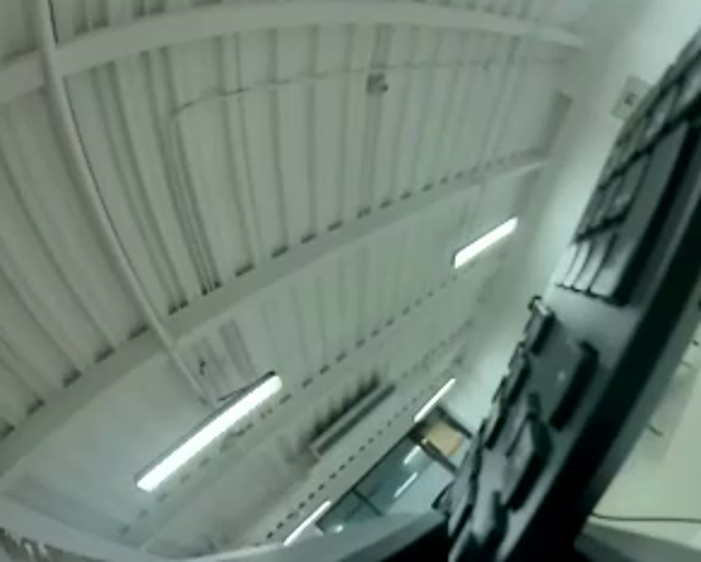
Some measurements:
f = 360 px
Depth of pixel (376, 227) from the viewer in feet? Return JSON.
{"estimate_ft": 9.5}

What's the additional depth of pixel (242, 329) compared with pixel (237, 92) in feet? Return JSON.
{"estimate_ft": 3.2}

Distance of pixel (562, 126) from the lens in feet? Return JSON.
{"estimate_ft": 11.9}

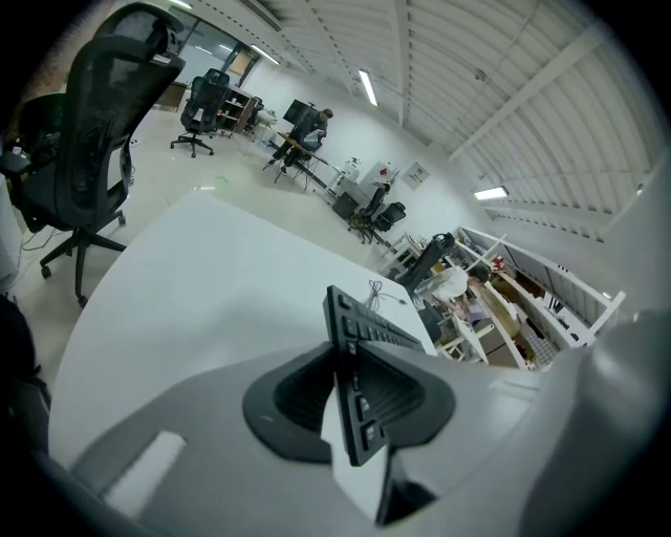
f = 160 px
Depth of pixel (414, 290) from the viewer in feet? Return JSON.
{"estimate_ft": 4.7}

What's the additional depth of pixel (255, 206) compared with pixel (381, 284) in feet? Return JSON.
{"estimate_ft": 3.8}

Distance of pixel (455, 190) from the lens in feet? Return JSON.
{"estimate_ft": 10.4}

